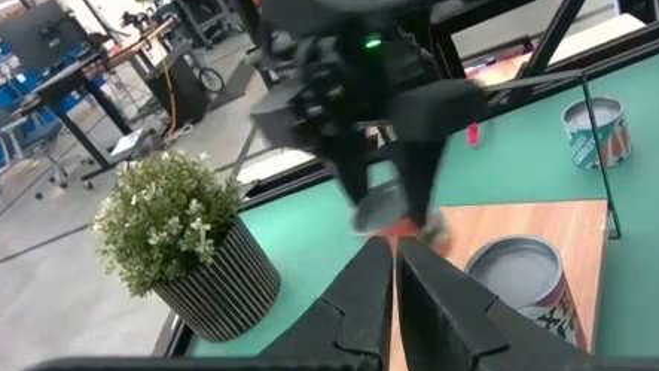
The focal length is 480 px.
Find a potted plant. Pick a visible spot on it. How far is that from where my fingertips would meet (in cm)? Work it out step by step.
Where the fingertips would meet: at (394, 257), depth ≈ 11.0 cm
Potted plant: at (182, 251), depth ≈ 52.2 cm
Ahead = object depth - fingertip depth = 52.2 - 11.0 = 41.2 cm
Right of the fingertips ≈ -19.2 cm
Down from the fingertips ≈ 6.5 cm
Distance = √(ahead² + right² + down²) = √(41.2² + (-19.2)² + 6.5²) = 45.9 cm
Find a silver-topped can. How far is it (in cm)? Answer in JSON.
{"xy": [515, 265], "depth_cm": 32.8}
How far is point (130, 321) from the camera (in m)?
2.41
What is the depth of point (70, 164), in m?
4.79
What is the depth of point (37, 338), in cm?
268.6
